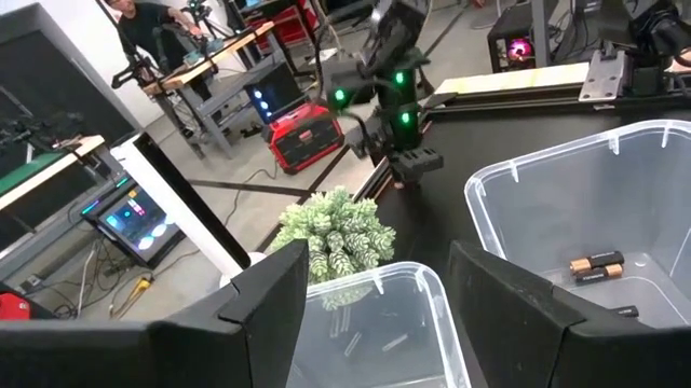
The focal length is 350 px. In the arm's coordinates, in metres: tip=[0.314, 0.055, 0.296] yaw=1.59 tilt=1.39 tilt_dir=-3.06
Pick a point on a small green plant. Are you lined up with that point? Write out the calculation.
Small green plant: pixel (336, 239)
Spot straight below the gripper: below the image
Offset right in the image ≈ -0.083 m
Offset up in the image ≈ 0.236 m
Image right, in the arm's axes = (cos(yaw), sin(yaw)) = (cos(1.59), sin(1.59)) = (-0.019, 1.000)
Image up, in the arm's axes = (-sin(yaw), cos(yaw)) = (-1.000, -0.019)
Move = offset right × image right + offset up × image up = -0.083 × (-0.019, 1.000) + 0.236 × (-1.000, -0.019) = (-0.234, -0.087) m
Target = tip + move = (0.314, 0.055) + (-0.234, -0.087) = (0.080, -0.032) m
Length of the move = √((-0.234)² + (-0.087)²) = 0.250 m
Lined up (within 0.02 m)? 0.250 ≥ 0.02, so no
